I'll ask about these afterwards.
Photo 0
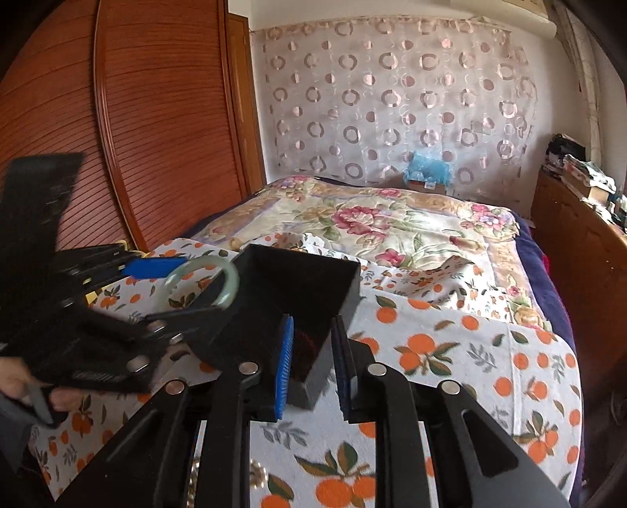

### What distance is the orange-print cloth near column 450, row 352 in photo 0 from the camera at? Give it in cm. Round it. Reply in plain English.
The camera is 19 cm from the orange-print cloth near column 450, row 352 in photo 0.

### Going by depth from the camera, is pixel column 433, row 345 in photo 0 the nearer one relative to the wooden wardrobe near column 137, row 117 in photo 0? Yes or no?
Yes

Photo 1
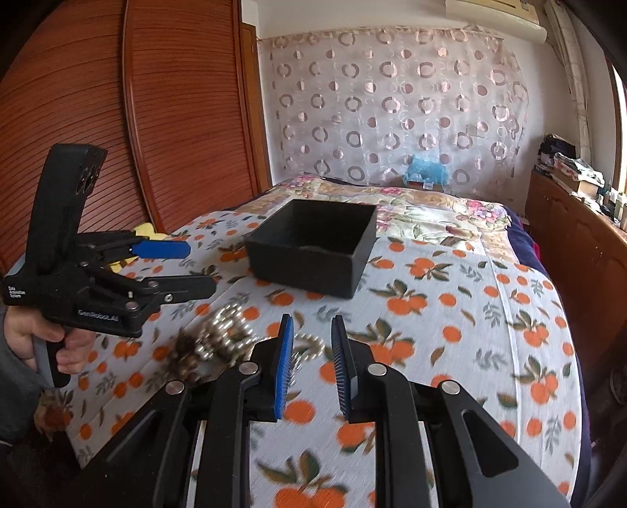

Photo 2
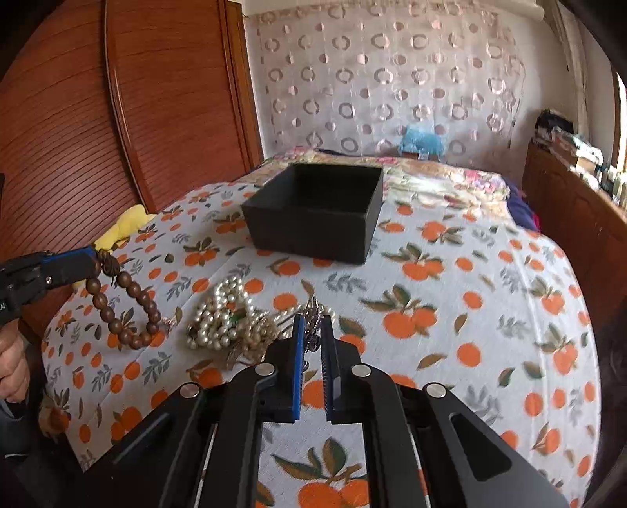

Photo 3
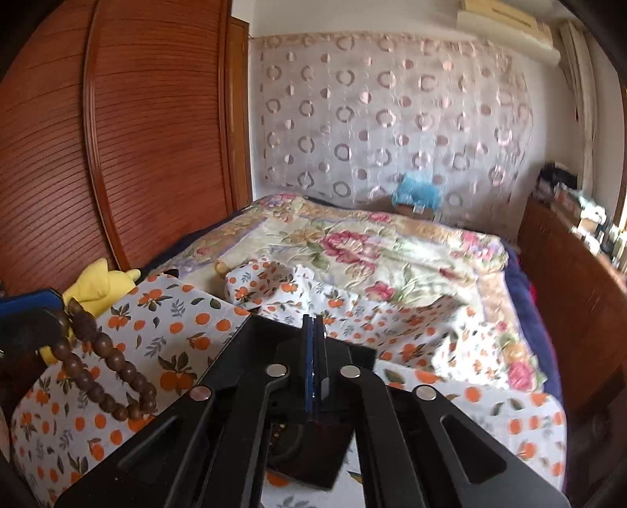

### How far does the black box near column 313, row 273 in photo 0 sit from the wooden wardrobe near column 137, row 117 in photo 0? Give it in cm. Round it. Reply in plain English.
Somewhere around 95 cm.

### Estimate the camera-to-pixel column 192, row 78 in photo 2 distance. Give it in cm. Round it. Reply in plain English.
77 cm.

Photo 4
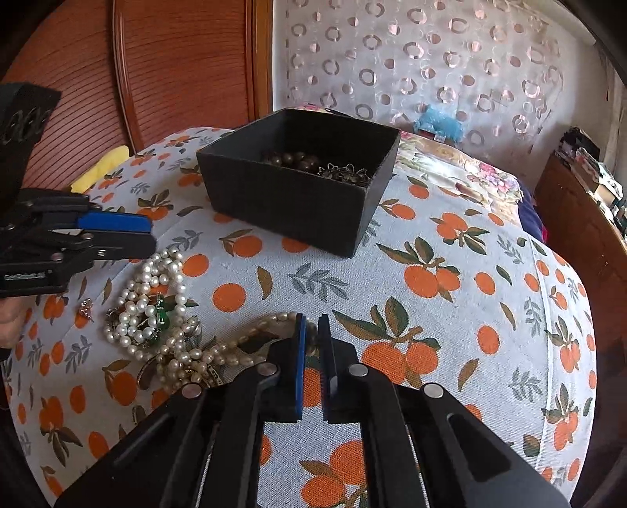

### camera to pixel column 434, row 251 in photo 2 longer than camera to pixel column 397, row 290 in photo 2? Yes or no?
Yes

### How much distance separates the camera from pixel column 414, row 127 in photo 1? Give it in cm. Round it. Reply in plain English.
161 cm or so.

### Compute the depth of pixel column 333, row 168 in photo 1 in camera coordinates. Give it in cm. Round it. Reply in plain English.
Close to 211 cm.

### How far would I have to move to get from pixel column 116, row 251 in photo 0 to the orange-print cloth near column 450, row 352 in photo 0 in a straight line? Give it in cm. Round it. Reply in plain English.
Roughly 31 cm.

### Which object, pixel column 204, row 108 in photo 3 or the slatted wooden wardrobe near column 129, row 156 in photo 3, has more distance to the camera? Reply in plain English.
Pixel column 204, row 108 in photo 3 is further away.

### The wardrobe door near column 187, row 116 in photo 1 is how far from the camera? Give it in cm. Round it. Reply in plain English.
The camera is 84 cm from the wardrobe door near column 187, row 116 in photo 1.

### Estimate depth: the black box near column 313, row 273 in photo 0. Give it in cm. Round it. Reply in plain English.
24 cm.

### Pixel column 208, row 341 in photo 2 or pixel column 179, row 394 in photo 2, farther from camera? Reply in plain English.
Pixel column 208, row 341 in photo 2.

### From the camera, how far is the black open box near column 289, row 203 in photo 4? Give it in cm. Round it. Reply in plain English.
About 15 cm from the camera.

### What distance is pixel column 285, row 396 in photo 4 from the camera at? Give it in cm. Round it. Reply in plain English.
Its depth is about 7 cm.

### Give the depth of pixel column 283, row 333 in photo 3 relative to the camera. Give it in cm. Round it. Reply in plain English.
22 cm from the camera.

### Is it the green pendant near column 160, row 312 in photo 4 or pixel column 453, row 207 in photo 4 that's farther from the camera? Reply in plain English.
Pixel column 453, row 207 in photo 4 lies farther out.

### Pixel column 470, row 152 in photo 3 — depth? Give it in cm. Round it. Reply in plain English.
Close to 137 cm.

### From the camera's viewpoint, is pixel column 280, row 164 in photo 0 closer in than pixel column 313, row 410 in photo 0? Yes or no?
No

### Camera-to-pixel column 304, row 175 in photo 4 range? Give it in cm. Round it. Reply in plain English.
13 cm or so.

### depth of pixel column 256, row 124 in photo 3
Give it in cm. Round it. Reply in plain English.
189 cm or so.

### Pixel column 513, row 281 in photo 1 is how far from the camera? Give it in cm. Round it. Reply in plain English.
Its depth is about 24 cm.

